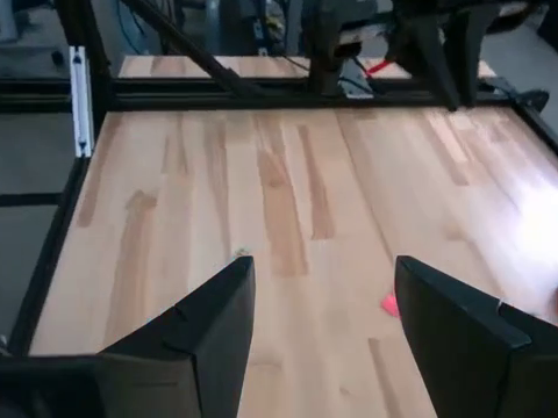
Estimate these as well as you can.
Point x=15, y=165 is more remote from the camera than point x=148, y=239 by 50 in.
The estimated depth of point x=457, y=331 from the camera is 3 in.
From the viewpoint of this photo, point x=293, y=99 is 25 in away.
